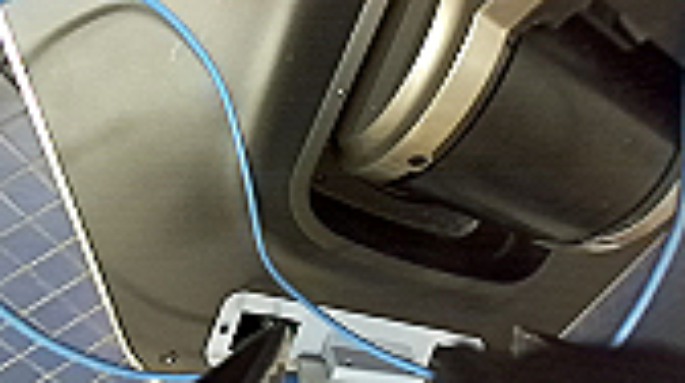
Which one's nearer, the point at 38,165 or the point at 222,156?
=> the point at 222,156
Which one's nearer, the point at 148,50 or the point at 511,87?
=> the point at 511,87
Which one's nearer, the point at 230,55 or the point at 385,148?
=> the point at 385,148
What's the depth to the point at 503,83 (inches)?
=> about 5.5 inches
